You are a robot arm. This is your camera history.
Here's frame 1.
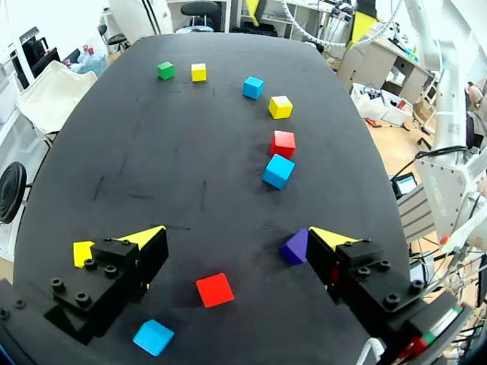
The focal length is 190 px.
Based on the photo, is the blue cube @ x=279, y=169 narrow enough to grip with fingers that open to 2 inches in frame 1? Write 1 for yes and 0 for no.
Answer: 1
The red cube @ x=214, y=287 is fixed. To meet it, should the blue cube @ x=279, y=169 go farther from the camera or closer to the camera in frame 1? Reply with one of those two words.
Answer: closer
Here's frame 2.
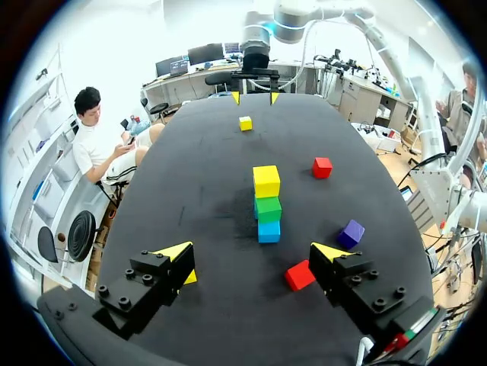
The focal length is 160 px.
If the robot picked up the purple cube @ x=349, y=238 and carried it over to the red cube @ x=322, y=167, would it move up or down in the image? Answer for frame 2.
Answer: up
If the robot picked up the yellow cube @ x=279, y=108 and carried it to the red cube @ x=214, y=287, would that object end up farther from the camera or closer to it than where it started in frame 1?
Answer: closer
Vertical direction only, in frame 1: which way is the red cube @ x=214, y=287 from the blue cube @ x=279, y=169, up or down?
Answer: down
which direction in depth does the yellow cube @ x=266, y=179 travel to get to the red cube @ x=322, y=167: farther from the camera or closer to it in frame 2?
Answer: farther
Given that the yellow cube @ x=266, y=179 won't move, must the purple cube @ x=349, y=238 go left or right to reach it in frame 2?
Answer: left
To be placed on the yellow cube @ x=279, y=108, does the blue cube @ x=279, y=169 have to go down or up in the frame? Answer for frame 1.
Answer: up
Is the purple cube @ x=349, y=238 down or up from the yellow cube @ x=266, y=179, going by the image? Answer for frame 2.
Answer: down
